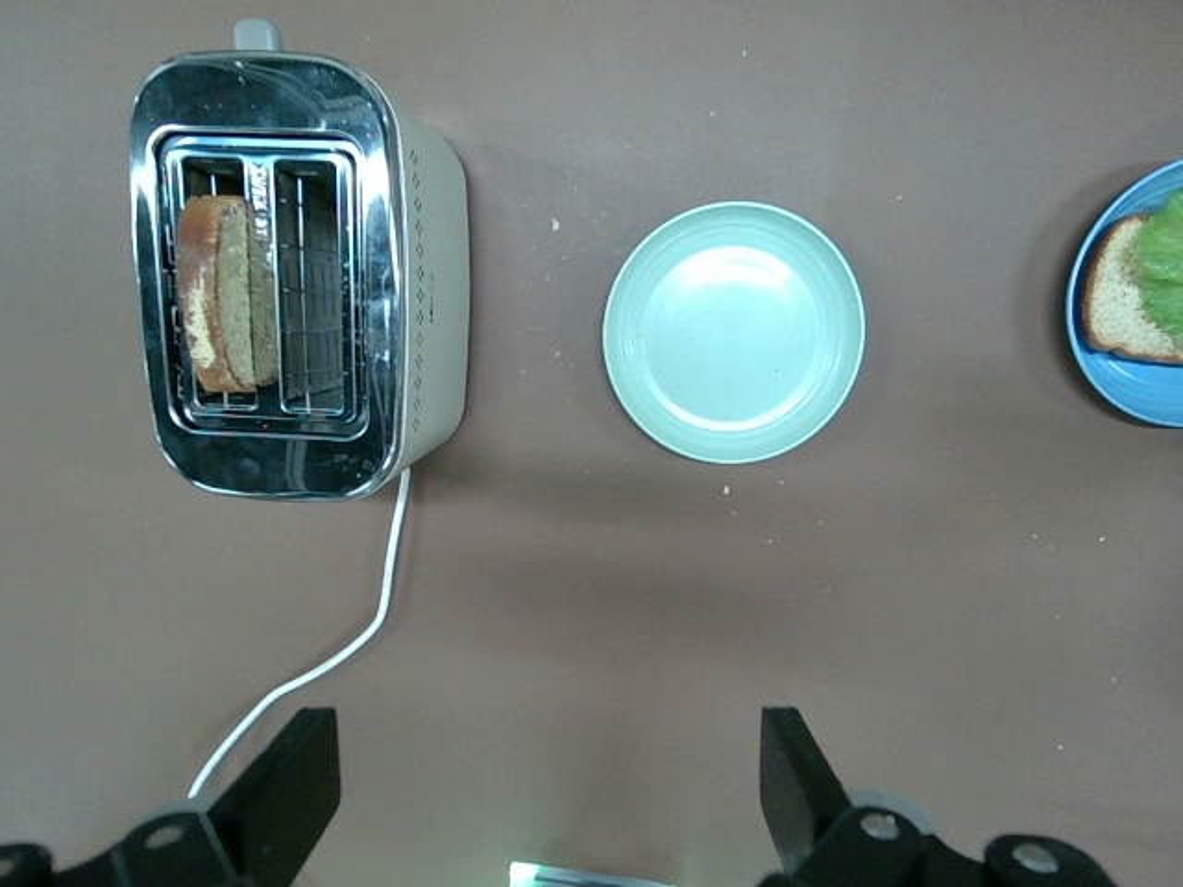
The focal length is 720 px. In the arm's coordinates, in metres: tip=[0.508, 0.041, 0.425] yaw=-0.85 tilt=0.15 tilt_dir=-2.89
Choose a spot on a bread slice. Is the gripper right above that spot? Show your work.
Bread slice: pixel (219, 298)
Where the gripper would land: (621, 409)
Offset right in the image ≈ -0.194 m
Offset up in the image ≈ 0.096 m
Image right, in the arm's axes = (cos(yaw), sin(yaw)) = (cos(-0.85), sin(-0.85)) = (0.660, -0.751)
Image up, in the arm's axes = (-sin(yaw), cos(yaw)) = (0.751, 0.660)
Move = offset right × image right + offset up × image up = -0.194 × (0.660, -0.751) + 0.096 × (0.751, 0.660) = (-0.056, 0.209) m
New position = tip + move = (0.508, 0.041) + (-0.056, 0.209) = (0.452, 0.250) m
Distance to move = √((-0.056)² + 0.209²) = 0.216 m
Lined up (within 0.02 m)? 0.216 ≥ 0.02, so no
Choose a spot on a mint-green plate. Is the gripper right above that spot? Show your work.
Mint-green plate: pixel (732, 328)
Where the gripper would land: (621, 409)
Offset right in the image ≈ 0.088 m
Offset up in the image ≈ 0.065 m
Image right, in the arm's axes = (cos(yaw), sin(yaw)) = (cos(-0.85), sin(-0.85)) = (0.660, -0.751)
Image up, in the arm's axes = (-sin(yaw), cos(yaw)) = (0.751, 0.660)
Move = offset right × image right + offset up × image up = 0.088 × (0.660, -0.751) + 0.065 × (0.751, 0.660) = (0.107, -0.023) m
New position = tip + move = (0.508, 0.041) + (0.107, -0.023) = (0.615, 0.018) m
Distance to move = √(0.107² + (-0.023)²) = 0.109 m
Lined up (within 0.02 m)? 0.109 ≥ 0.02, so no
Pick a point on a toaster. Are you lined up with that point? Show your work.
Toaster: pixel (426, 239)
Where the gripper would land: (621, 409)
Offset right in the image ≈ -0.113 m
Offset up in the image ≈ 0.129 m
Image right, in the arm's axes = (cos(yaw), sin(yaw)) = (cos(-0.85), sin(-0.85)) = (0.660, -0.751)
Image up, in the arm's axes = (-sin(yaw), cos(yaw)) = (0.751, 0.660)
Move = offset right × image right + offset up × image up = -0.113 × (0.660, -0.751) + 0.129 × (0.751, 0.660) = (0.022, 0.170) m
New position = tip + move = (0.508, 0.041) + (0.022, 0.170) = (0.530, 0.211) m
Distance to move = √(0.022² + 0.170²) = 0.171 m
Lined up (within 0.02 m)? 0.171 ≥ 0.02, so no
